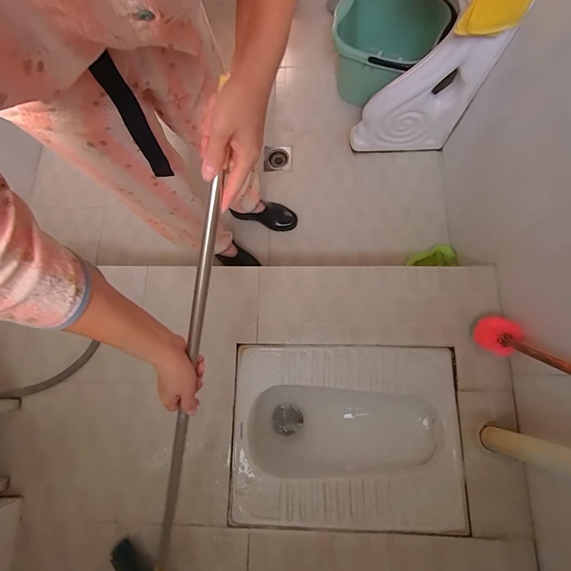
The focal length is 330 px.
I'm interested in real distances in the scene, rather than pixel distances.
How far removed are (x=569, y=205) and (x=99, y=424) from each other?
114.3cm

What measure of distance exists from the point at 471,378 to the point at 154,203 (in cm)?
80.6

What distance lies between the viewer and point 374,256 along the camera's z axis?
3.644ft

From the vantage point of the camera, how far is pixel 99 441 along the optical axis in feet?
2.559

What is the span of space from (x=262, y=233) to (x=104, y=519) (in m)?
0.862

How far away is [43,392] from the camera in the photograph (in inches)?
32.00

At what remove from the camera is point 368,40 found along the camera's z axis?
50.31 inches

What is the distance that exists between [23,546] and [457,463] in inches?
39.93

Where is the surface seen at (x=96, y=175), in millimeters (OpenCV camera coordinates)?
(-320, -186, 561)

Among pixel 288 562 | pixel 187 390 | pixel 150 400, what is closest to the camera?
pixel 187 390

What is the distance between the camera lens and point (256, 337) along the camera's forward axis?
0.833 metres

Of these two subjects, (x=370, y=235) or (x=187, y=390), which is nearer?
(x=187, y=390)

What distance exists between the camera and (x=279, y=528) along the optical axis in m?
0.735

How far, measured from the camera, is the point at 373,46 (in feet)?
4.196

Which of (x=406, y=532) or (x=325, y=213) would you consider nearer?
(x=406, y=532)

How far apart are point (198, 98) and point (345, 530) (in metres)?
0.927

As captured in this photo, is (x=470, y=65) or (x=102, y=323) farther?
(x=470, y=65)

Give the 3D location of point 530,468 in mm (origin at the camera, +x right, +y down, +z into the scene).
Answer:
(514, 384, 697)

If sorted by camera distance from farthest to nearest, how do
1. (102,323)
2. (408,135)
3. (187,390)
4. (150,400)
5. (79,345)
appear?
(408,135) > (79,345) > (150,400) > (187,390) > (102,323)

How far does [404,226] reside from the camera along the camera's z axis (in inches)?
44.67

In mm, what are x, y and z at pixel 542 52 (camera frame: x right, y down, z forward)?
(582, -529, 753)

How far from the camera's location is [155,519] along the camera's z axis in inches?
28.40

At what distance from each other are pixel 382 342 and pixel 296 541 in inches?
18.91
